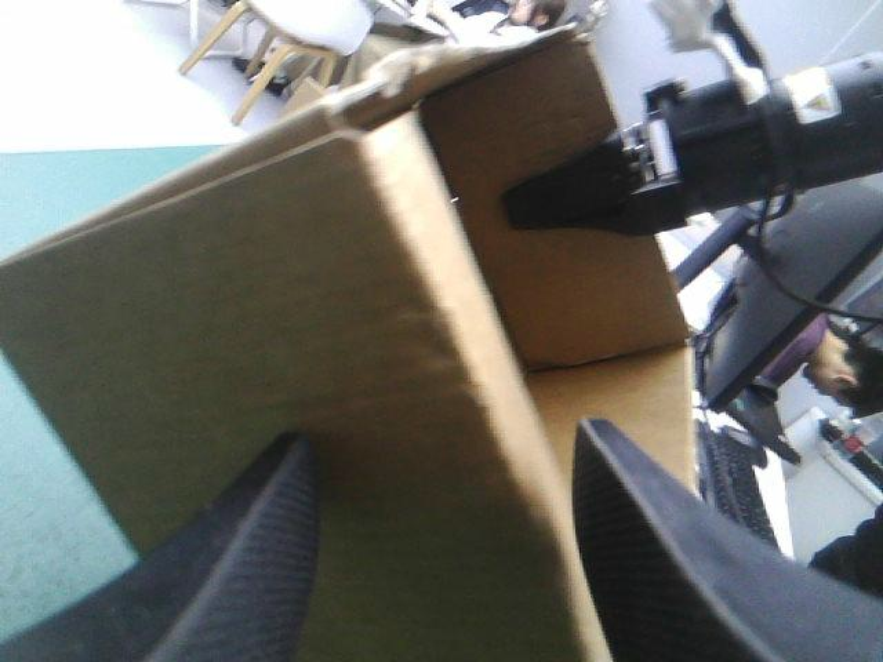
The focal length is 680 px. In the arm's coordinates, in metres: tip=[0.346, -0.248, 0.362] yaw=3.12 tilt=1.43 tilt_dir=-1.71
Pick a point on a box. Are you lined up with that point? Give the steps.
Box: at (329, 282)
Spot straight below the gripper: (369, 545)
Error right in the image ≈ -0.036 m
Error up in the image ≈ 0.005 m
Image right, in the arm's axes = (cos(yaw), sin(yaw)) = (cos(3.12), sin(3.12)) = (-1.000, 0.022)
Image up, in the arm's axes = (-sin(yaw), cos(yaw)) = (-0.022, -1.000)
Move = error right * image right + error up * image up = -0.036 * (-1.000, 0.022) + 0.005 * (-0.022, -1.000) = (0.036, -0.006) m
New position = tip + move = (0.346, -0.248) + (0.036, -0.006) = (0.382, -0.254) m
Length of the move = sqrt(0.036^2 + (-0.006)^2) = 0.036 m
Lined up (within 0.02 m)? 0.036 >= 0.02, so no
